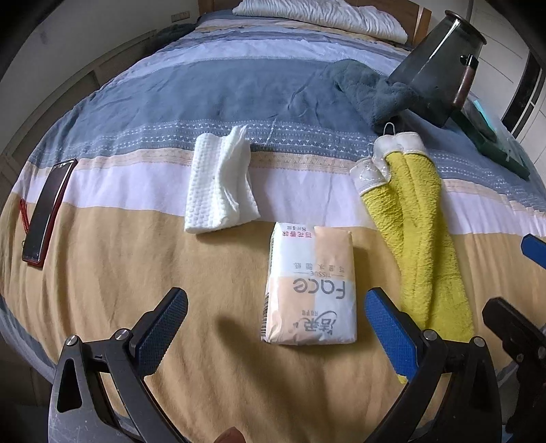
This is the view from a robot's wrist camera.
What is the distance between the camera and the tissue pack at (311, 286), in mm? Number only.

108

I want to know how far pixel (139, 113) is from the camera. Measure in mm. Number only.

231

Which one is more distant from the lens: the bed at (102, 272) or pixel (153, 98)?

pixel (153, 98)

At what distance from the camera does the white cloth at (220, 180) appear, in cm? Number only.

14.2

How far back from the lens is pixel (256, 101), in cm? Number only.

22.9

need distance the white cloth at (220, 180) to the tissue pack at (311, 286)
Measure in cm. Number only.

9.3

